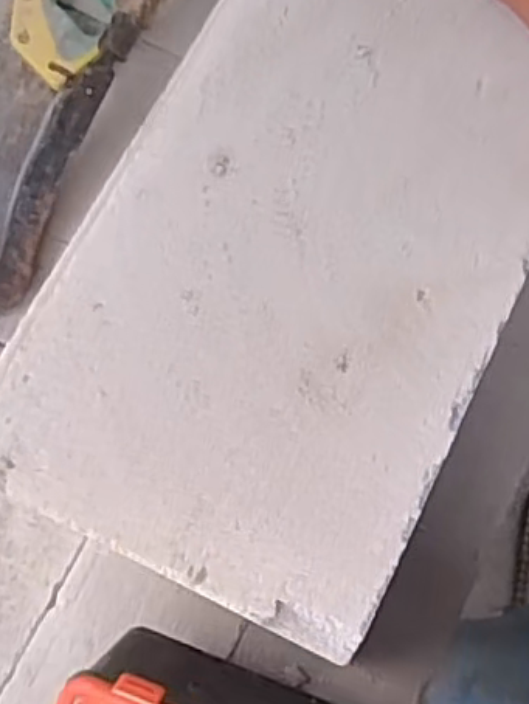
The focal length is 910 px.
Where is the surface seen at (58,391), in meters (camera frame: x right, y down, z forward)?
(-0.095, 0.018, 0.415)

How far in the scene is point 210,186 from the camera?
444 mm

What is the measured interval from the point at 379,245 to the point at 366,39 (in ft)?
0.372

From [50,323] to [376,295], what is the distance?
0.154 m

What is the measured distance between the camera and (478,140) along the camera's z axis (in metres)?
0.454

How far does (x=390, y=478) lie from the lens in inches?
15.90

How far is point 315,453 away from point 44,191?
0.436 metres

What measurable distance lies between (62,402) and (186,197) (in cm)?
11.6

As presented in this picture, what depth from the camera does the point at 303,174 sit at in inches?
17.61

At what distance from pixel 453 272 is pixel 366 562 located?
142mm

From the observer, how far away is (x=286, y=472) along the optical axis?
1.331 ft

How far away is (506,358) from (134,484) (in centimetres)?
24.2

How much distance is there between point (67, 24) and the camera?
80.7 cm

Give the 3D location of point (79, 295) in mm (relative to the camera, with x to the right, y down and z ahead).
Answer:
(-87, -27, 429)

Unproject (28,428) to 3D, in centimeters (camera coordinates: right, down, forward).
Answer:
(-10.7, 3.5, 40.9)

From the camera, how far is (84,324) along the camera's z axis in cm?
42.5

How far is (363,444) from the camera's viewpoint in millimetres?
409

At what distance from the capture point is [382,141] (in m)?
0.451
